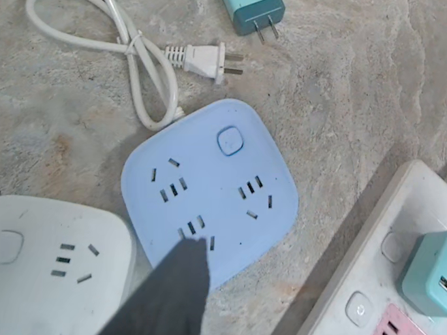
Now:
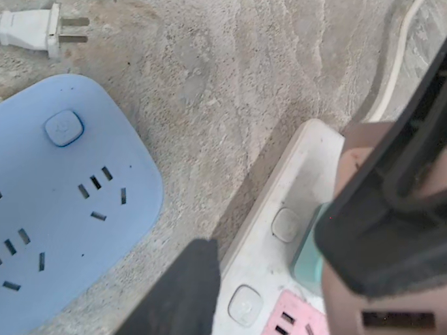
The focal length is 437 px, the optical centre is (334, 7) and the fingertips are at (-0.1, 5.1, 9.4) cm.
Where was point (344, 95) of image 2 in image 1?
[439, 142]
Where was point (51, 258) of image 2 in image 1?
[219, 242]
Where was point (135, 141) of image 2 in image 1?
[279, 158]
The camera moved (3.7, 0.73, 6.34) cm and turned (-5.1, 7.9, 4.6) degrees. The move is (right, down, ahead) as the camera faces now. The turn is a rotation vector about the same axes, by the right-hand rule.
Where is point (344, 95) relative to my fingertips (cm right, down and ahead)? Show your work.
Match in image 1: (439, 142)
Lens distortion: small
Corrected for the turn = (439, 142) rotated by (5.1, -7.9, -4.6) degrees = (384, 92)
Disparity in x = 384 - 344 = 40 px
Pixels from centre = 384 - 334 = 50 px
Depth = (focal length · move right - pixels from centre · move ahead) / disparity = (437 · 3.7 - 50 · 6.34) / 40 = (1616.9 - 317) / 40 = 1299.9 / 40 = 32.5 cm
Right of the camera ≈ 0.7 cm
Down from the camera ≈ 6.0 cm
Offset = (right, down, depth) - fingertips = (0.7, 6.0, 32.5) - (-0.1, 5.1, 9.4) = (0.8, 0.9, 23.1) cm
Between the fingers? no
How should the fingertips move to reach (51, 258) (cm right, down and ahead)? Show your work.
Match in image 1: (219, 242)
Lens distortion: small
Corrected for the turn = (219, 242) rotated by (5.1, -7.9, -4.6) degrees = (177, 214)
Disparity in x = 177 - 51 = 126 px
Pixels from centre = 177 - 334 = -157 px
Depth = (focal length · move right - pixels from centre · move ahead) / disparity = (437 · 3.7 - (-157) · 6.34) / 126 = (1616.9 - (-995.38)) / 126 = 2612.28 / 126 = 20.7 cm
Right of the camera ≈ -13.3 cm
Down from the camera ≈ 11.0 cm
Offset = (right, down, depth) - fingertips = (-13.3, 11.0, 20.7) - (-0.1, 5.1, 9.4) = (-13.2, 5.9, 11.3) cm
Between the fingers? no
